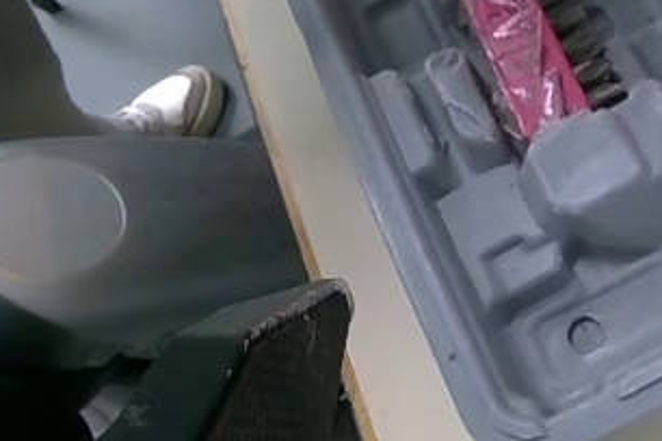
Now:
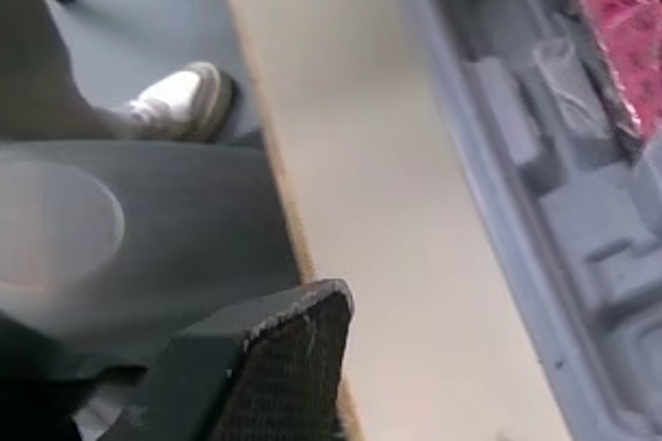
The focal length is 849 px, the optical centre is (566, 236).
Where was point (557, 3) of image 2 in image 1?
[449, 15]
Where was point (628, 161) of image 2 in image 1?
[518, 161]
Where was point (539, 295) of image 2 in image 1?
[434, 293]
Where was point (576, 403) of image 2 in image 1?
[468, 392]
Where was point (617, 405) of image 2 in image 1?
[506, 391]
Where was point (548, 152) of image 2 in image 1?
[442, 157]
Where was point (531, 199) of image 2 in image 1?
[426, 203]
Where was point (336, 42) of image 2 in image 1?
[250, 63]
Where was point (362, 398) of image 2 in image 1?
hidden
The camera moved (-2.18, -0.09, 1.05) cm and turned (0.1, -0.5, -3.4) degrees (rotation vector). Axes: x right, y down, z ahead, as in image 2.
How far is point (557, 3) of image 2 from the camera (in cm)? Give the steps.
Same point in image 1: (449, 15)
Lens distortion: small
Without the rotation = (449, 15) rotated by (-0.1, 0.5, 3.4) degrees = (470, 11)
Parallax in x = 470 - 557 = -87 px
Pixels from centre = 470 - 566 = -96 px
Depth = (focal length × move right - pixels from centre × move ahead) / parallax = (849 × (-2.18) - (-96) × 1.05) / (-87) = (-1850.82 - (-100.8)) / (-87) = -1750.02 / (-87) = 20.1 cm
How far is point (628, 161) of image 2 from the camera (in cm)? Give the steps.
Same point in image 1: (518, 161)
Lens distortion: small
Without the rotation = (518, 161) rotated by (-0.1, 0.5, 3.4) degrees = (530, 160)
Parallax in x = 530 - 628 = -98 px
Pixels from centre = 530 - 566 = -36 px
Depth = (focal length × move right - pixels from centre × move ahead) / parallax = (849 × (-2.18) - (-36) × 1.05) / (-98) = (-1850.82 - (-37.8)) / (-98) = -1813.02 / (-98) = 18.5 cm
